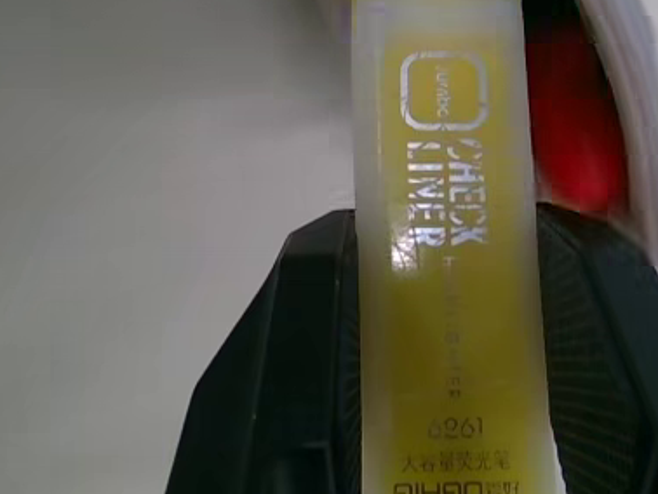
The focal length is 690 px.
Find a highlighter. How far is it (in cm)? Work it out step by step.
Location: (436, 199)
Edge pixels: (356, 191), (534, 186)
Apparent size = sqrt((534 - 356)^2 + (191 - 186)^2) = 178 px
Real size ≈ 2.3 cm
Distance = focal length * real size / apparent size = 690 * 2.3 / 178 = 8.9 cm
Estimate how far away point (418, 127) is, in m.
0.090
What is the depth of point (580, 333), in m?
0.074
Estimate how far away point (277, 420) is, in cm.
6.1
